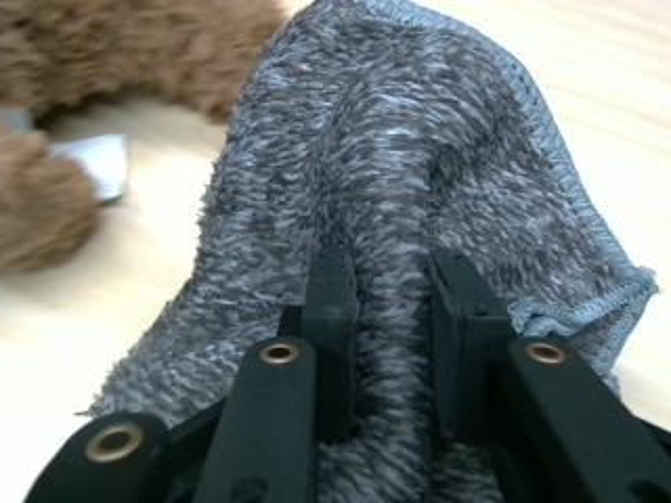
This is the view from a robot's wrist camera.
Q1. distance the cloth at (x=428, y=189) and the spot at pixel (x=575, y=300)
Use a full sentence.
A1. The distance separating the cloth at (x=428, y=189) and the spot at pixel (x=575, y=300) is roughly 1.7 in.

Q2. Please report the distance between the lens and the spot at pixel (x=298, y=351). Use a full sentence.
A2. The distance from the camera to the spot at pixel (x=298, y=351) is 2.8 in.

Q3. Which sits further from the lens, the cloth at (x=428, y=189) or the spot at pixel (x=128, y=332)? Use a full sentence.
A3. Depth comparison of the spot at pixel (x=128, y=332) and the cloth at (x=428, y=189): the farther is the spot at pixel (x=128, y=332).

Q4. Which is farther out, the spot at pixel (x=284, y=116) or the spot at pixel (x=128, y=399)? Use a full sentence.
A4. Of the spot at pixel (x=284, y=116) and the spot at pixel (x=128, y=399), the one sitting further away is the spot at pixel (x=284, y=116).

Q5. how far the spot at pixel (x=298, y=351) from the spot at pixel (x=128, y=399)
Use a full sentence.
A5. The distance separating the spot at pixel (x=298, y=351) and the spot at pixel (x=128, y=399) is roughly 2.0 in.

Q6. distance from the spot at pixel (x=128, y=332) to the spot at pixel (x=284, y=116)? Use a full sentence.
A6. The spot at pixel (x=128, y=332) and the spot at pixel (x=284, y=116) sit about 4.0 in from each other.

